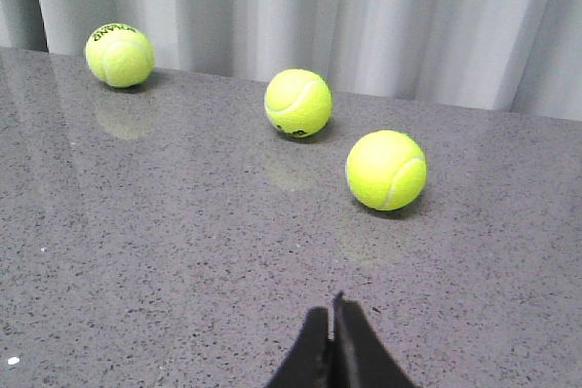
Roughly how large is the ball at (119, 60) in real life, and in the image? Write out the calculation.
Real span ≈ 6.5 cm
Edge pixels: (119, 24), (119, 87)
Span in the image = 87 - 24 = 63 px
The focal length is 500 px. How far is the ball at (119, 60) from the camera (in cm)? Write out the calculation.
Depth = focal length × real span / span in the image = 500 × 6.5 / 63 = 51.6 cm
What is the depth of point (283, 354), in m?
0.30
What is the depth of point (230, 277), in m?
0.34
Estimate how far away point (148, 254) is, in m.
0.35
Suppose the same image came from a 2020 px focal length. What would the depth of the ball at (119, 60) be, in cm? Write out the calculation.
Depth = focal length × real span / span in the image = 2020 × 6.5 / 63 = 208.4 cm
